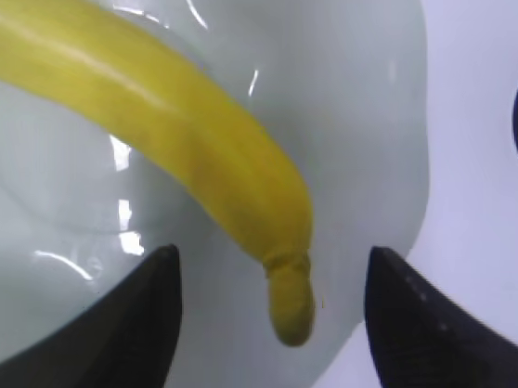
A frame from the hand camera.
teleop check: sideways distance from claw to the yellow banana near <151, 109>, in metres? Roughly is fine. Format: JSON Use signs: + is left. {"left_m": 0.04}
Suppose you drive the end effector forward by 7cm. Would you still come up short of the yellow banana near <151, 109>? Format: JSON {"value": false}
